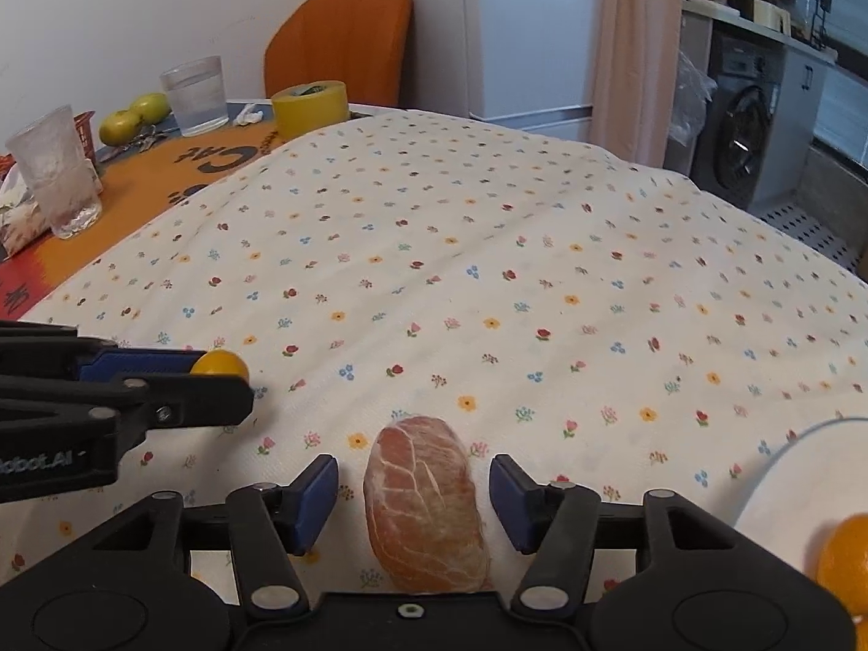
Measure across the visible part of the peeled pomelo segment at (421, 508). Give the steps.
True size ≈ 3.1 cm
Endpoints: (366, 520), (475, 497)
Apparent size = √((475 − 366)² + (520 − 497)²) = 111 px
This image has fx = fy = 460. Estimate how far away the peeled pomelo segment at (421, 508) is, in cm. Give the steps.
Depth = focal length × true size / apparent size = 460 × 3.1 / 111 = 12.8 cm
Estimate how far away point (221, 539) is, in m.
0.084
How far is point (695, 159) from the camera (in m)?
1.180
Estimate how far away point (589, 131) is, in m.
0.968
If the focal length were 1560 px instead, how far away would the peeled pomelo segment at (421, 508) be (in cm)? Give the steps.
Depth = focal length × true size / apparent size = 1560 × 3.1 / 111 = 43.6 cm
